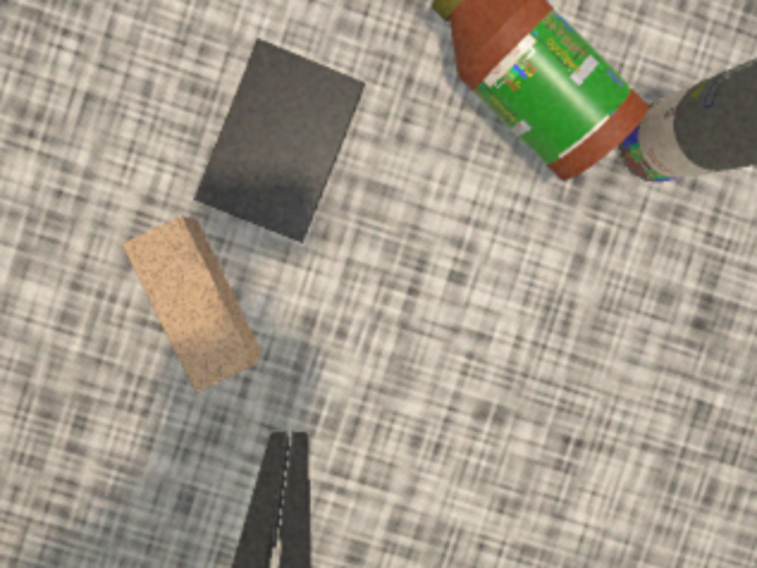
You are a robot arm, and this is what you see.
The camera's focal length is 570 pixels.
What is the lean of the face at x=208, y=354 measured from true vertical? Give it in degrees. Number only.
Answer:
90
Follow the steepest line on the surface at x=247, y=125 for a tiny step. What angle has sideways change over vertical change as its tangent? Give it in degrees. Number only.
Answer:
90
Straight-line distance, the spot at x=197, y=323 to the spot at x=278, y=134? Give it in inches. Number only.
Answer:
4.8
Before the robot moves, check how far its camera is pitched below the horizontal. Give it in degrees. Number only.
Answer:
83
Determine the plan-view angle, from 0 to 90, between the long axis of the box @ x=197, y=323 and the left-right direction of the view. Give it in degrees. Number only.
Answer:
65
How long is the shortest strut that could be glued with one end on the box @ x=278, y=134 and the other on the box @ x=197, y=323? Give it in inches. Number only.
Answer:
0.4
